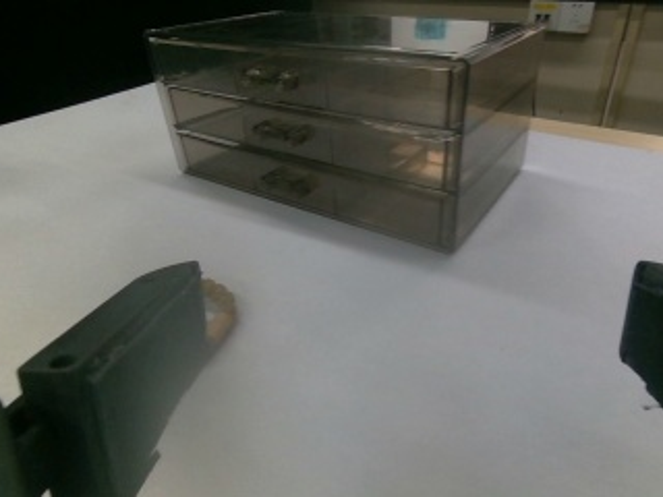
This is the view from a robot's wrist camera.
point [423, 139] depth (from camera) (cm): 22.1
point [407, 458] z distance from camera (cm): 15.2
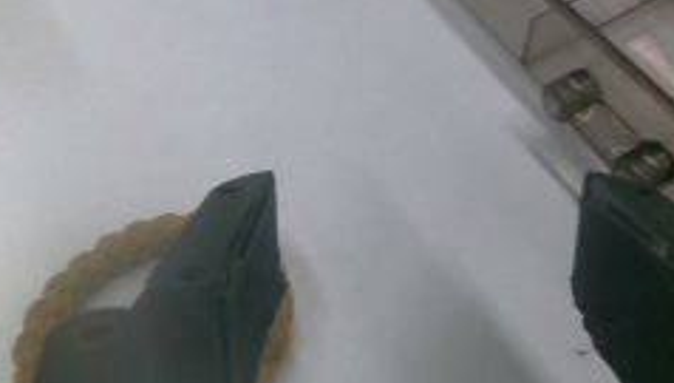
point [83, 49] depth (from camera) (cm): 18.6
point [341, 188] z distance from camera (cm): 15.5
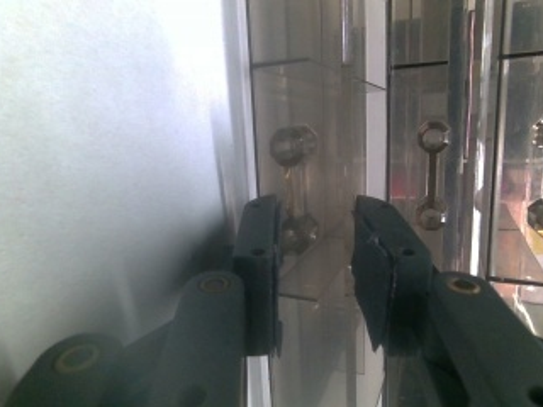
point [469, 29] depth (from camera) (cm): 10.9
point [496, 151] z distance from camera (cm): 11.2
